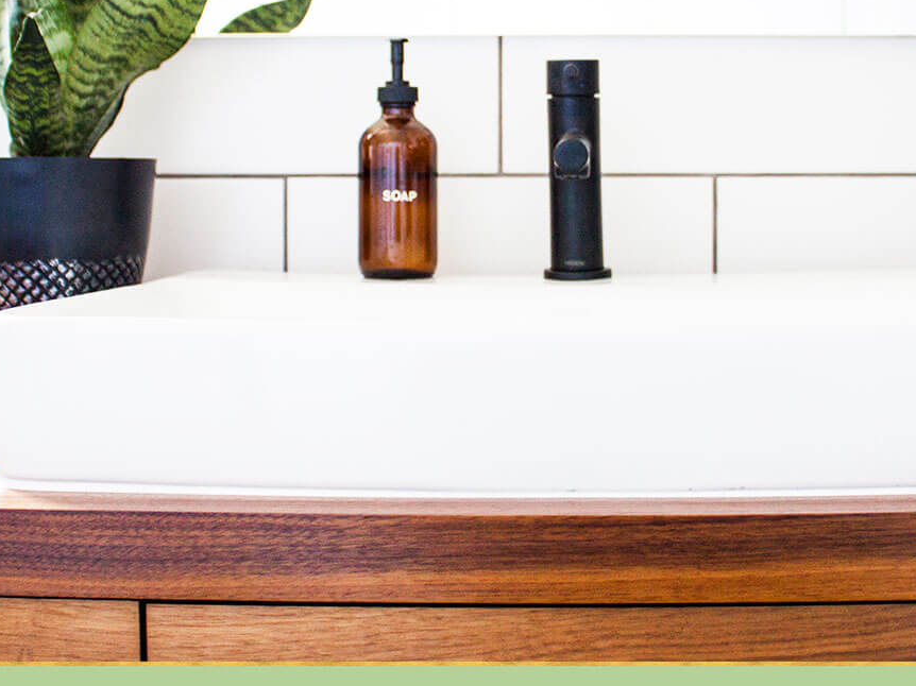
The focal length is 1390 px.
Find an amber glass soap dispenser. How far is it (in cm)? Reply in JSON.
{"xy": [399, 184], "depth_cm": 108.1}
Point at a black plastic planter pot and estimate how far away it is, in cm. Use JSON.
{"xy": [46, 227], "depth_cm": 101.5}
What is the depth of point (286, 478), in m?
0.80
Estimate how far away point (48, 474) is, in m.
0.80
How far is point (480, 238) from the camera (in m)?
1.18
